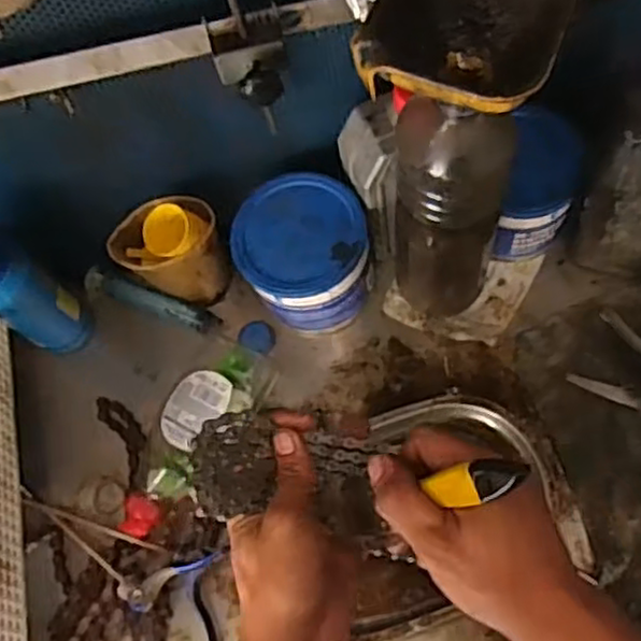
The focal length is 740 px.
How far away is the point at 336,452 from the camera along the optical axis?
498 mm

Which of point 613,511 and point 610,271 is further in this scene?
point 610,271

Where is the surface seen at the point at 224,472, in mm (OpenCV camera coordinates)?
(-55, 90, 456)

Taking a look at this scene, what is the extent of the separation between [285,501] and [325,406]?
18.7 centimetres

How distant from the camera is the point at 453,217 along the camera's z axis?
1.595ft

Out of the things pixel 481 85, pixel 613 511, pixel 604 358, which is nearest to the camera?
pixel 481 85

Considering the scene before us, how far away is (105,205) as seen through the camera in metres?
0.630

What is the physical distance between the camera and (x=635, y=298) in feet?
2.015

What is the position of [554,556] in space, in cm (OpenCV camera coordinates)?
(12.4, 12.5, 38.3)

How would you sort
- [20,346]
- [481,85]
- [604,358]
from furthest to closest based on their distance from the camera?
[20,346], [604,358], [481,85]

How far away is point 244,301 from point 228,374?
0.099 m

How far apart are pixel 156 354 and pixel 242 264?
0.142m

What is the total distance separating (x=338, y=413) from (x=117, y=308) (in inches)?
8.54

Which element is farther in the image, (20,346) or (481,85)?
(20,346)

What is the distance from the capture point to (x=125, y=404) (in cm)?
66.2

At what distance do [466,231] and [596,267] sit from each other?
179 mm

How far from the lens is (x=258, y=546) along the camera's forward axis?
1.428ft

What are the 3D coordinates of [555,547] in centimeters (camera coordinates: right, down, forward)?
(12.6, 12.2, 38.7)

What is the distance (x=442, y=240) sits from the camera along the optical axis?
1.704ft

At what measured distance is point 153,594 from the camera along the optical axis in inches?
22.41

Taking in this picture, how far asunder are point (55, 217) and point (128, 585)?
294 mm

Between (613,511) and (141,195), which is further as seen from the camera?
(141,195)

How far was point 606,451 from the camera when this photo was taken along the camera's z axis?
0.565 meters
